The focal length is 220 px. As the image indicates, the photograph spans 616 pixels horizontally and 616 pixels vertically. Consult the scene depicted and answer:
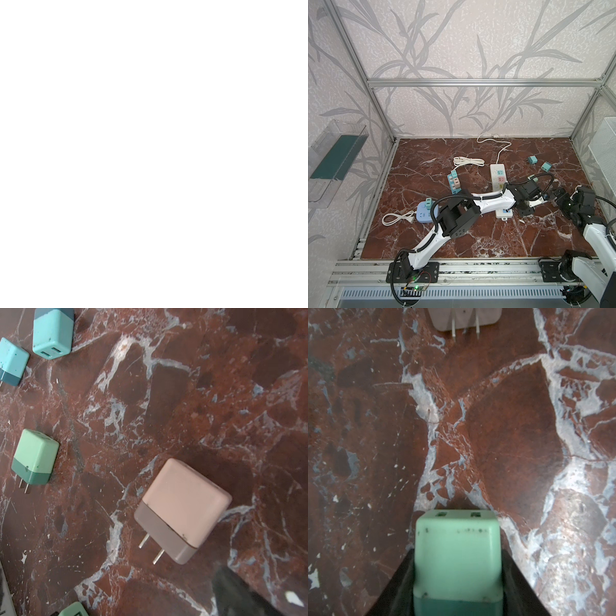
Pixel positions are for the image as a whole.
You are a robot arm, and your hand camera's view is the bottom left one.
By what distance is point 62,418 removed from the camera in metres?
0.219

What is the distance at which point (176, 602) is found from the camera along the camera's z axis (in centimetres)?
16.2

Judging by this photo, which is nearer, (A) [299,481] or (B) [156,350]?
(A) [299,481]

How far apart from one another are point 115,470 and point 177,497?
7.0 centimetres

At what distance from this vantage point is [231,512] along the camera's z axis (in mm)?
151

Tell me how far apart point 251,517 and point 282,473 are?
0.096 ft

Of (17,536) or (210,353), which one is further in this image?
(17,536)

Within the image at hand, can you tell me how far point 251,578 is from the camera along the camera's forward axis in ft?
0.478

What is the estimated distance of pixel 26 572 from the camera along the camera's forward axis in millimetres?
229

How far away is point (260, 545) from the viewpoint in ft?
0.475

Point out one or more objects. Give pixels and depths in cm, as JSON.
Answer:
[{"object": "pink plug", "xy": [182, 507], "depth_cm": 13.6}]

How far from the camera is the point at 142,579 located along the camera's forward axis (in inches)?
6.80

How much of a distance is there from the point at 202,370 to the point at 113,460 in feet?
0.313

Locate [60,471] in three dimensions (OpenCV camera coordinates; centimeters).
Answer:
(-9.9, 1.0, 21.6)

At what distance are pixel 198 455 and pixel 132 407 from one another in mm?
66

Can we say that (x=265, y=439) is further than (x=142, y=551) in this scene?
No

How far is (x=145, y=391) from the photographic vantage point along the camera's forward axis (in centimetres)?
18.0

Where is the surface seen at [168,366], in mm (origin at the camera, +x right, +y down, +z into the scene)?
(10, -70, 174)
